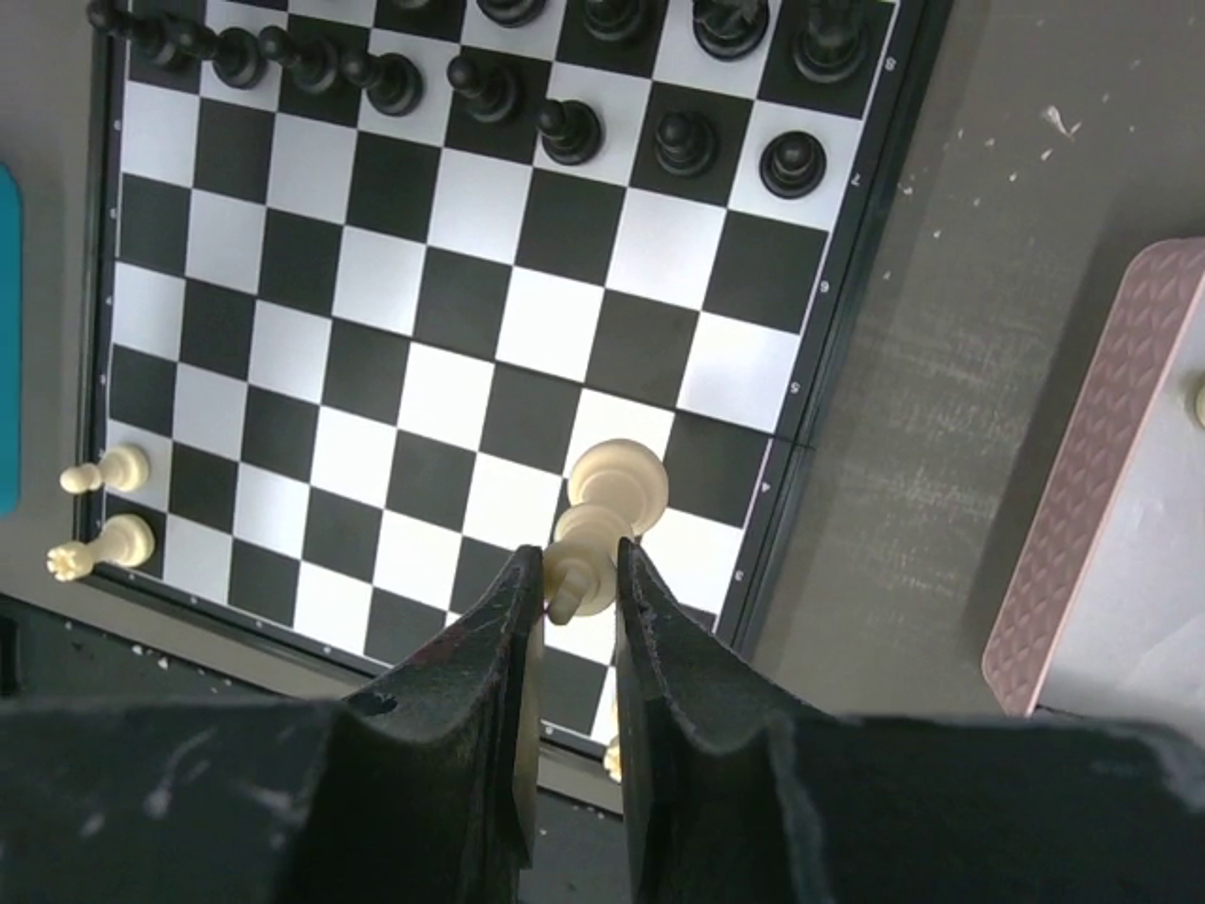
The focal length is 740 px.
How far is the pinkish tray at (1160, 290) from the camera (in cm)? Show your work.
Actual size ≈ 15.8 cm
Edge pixels: (996, 693), (1182, 240)
Size in the image = sqrt((1182 - 996)^2 + (693 - 240)^2) = 490 px
Depth = focal length * actual size / size in the image = 740 * 15.8 / 490 = 23.9 cm
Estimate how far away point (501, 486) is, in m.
0.29
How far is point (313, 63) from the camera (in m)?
0.26
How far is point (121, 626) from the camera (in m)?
0.38
